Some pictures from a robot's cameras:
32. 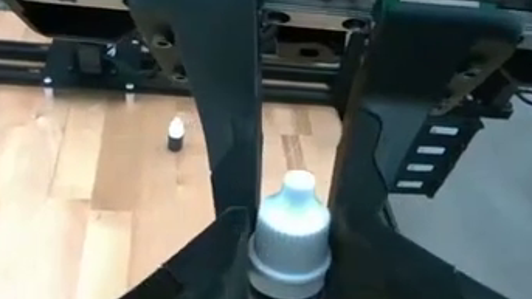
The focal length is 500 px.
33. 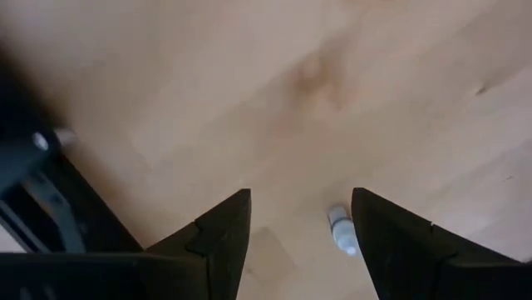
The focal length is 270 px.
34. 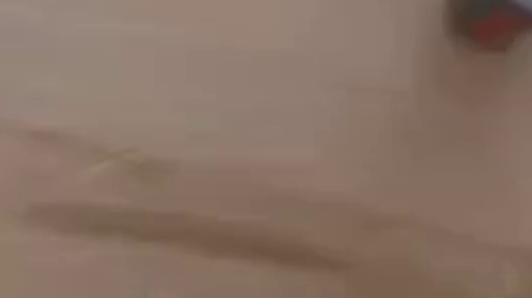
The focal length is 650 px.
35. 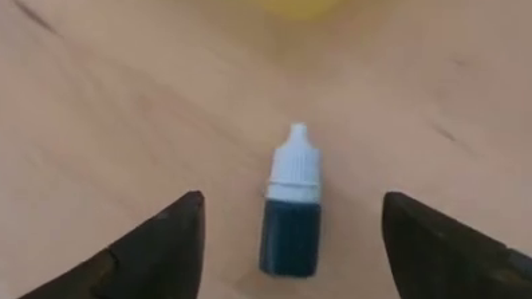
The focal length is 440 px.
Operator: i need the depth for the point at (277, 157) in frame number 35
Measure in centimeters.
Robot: 15.3 centimeters
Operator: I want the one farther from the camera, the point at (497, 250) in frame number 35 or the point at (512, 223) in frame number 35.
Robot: The point at (512, 223) in frame number 35
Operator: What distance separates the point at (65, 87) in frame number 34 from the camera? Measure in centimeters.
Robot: 13.3 centimeters
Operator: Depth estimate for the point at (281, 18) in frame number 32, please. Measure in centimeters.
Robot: 13.8 centimeters
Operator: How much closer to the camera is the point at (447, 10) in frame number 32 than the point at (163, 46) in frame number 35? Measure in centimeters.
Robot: 5.5 centimeters
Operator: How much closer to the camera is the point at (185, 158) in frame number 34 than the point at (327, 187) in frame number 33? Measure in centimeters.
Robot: 8.5 centimeters
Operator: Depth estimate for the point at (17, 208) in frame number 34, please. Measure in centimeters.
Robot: 12.8 centimeters
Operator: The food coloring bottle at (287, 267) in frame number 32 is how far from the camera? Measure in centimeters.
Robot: 10.3 centimeters
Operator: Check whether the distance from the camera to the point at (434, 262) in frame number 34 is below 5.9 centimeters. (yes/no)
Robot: No
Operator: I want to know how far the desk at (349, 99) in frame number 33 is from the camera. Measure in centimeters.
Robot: 20.2 centimeters
